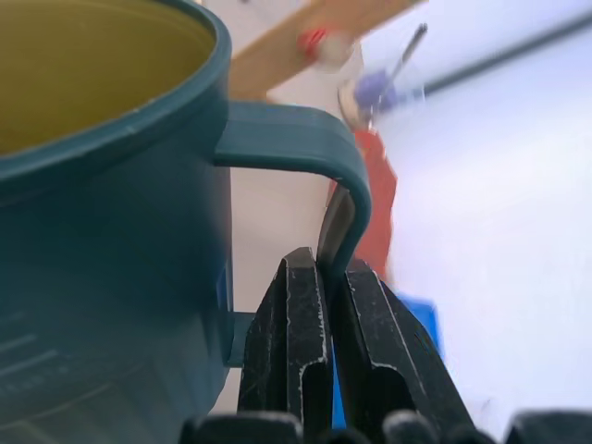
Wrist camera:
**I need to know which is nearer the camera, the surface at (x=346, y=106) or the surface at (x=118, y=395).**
the surface at (x=118, y=395)

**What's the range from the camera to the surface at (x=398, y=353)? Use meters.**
about 0.060 m

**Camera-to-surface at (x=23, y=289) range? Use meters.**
about 0.056 m

